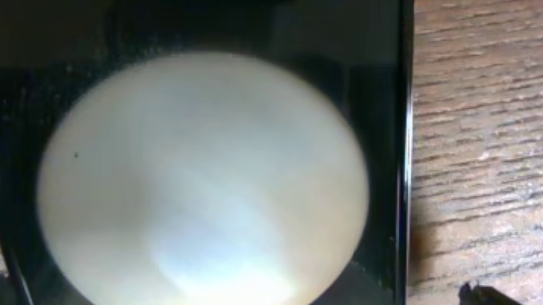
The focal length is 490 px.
- Point (2, 237) — depth, in cm? Digits only.
= 8.3
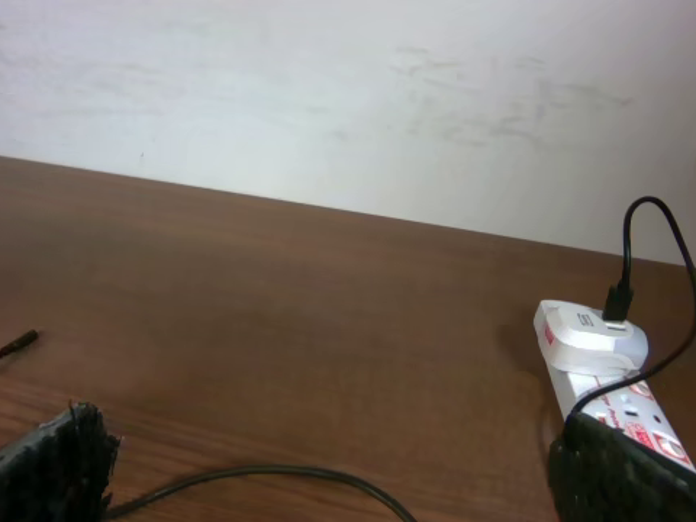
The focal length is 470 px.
- Point (683, 428) — depth, in cm? Digits only.
= 35.7
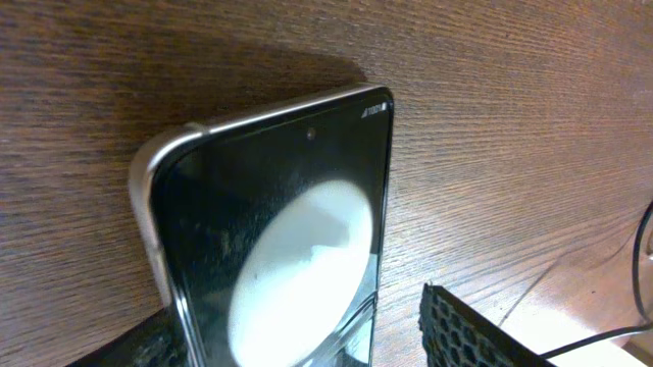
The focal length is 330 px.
- Point (307, 289) — depth, in cm? Digits only.
= 9.8
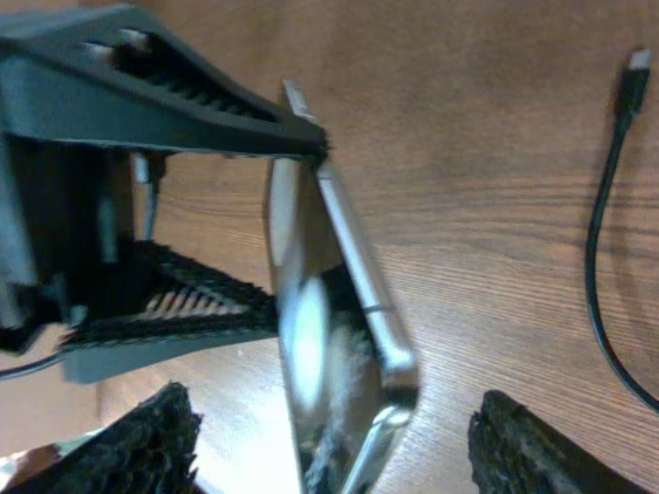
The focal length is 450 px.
- Point (106, 132) — depth, in cm? Digits only.
= 10.9
